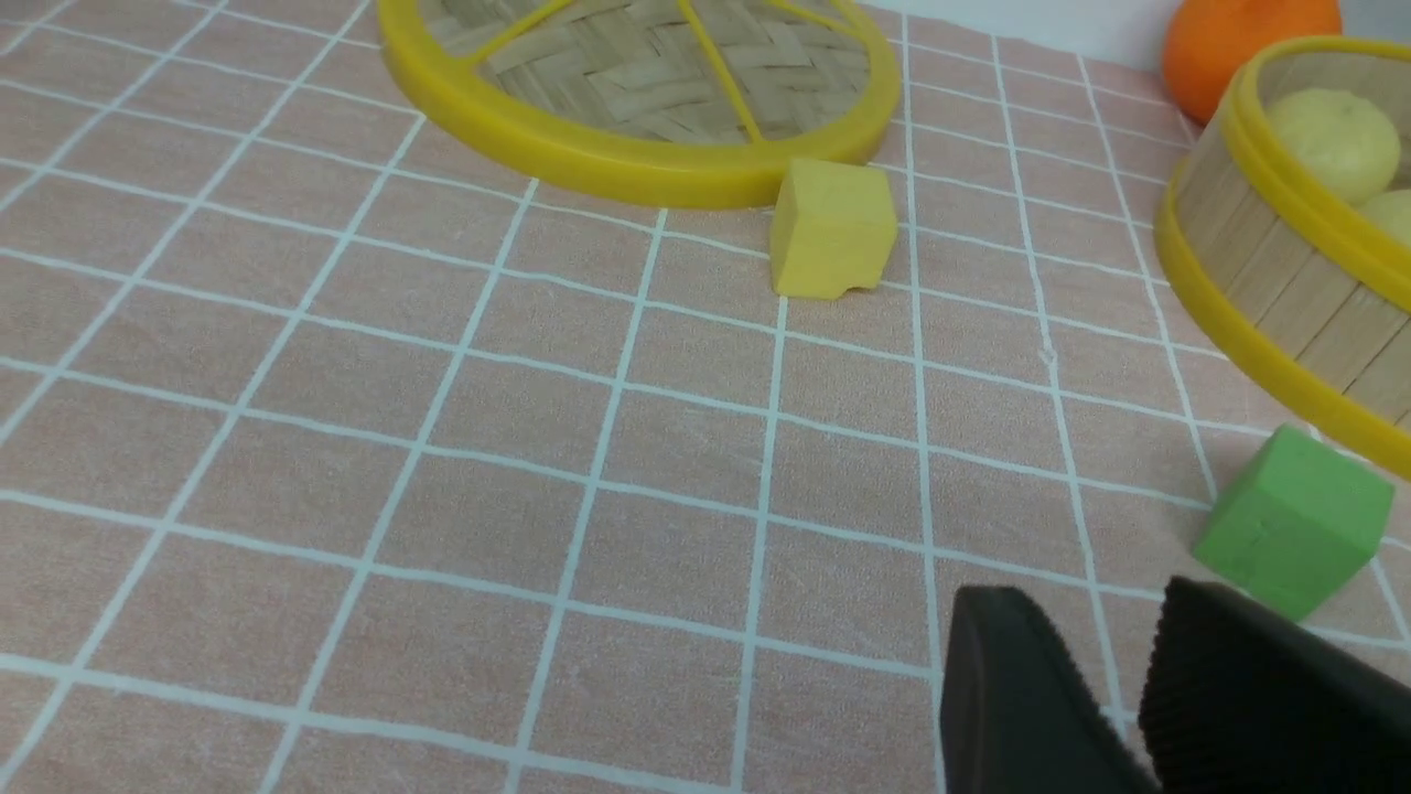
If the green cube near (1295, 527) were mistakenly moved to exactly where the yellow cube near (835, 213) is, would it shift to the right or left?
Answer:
Left
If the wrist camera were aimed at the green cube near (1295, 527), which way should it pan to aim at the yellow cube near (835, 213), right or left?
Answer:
Left
